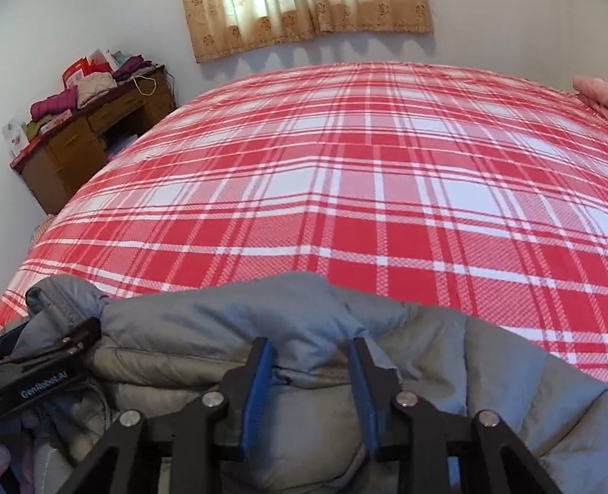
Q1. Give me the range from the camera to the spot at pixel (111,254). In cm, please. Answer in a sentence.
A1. I'd say 23.6 centimeters.

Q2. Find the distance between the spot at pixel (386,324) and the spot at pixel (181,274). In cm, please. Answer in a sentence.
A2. It's about 14.9 centimeters.

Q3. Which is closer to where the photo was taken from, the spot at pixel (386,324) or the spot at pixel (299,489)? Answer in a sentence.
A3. The spot at pixel (299,489) is nearer.

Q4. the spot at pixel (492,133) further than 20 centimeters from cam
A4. Yes.

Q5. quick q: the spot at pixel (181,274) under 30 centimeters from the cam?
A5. Yes.

